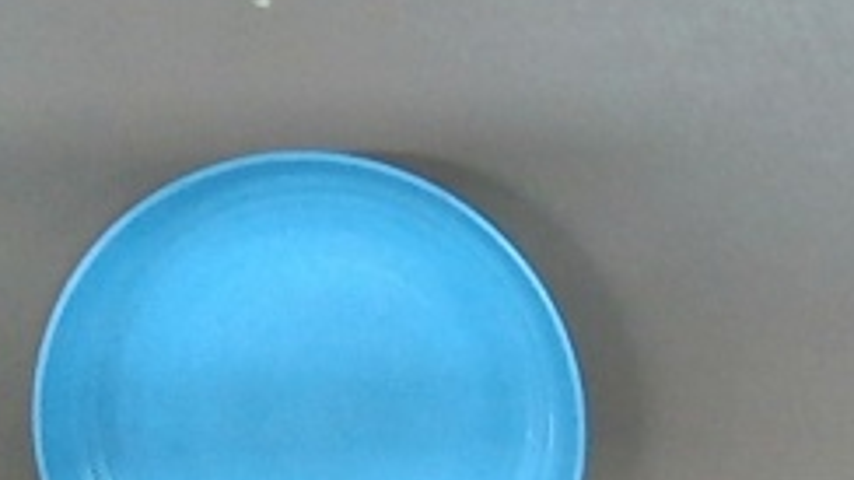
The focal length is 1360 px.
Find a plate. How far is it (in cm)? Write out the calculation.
Pixel: (309, 397)
Endpoints: (36, 422), (582, 422)
Size in the image = 582 - 36 = 546 px
Real size ~ 19.7 cm
Distance = focal length * real size / size in the image = 1360 * 19.7 / 546 = 49.1 cm
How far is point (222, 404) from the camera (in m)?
0.50
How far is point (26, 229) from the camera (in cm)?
50.1
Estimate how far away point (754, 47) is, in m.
0.48
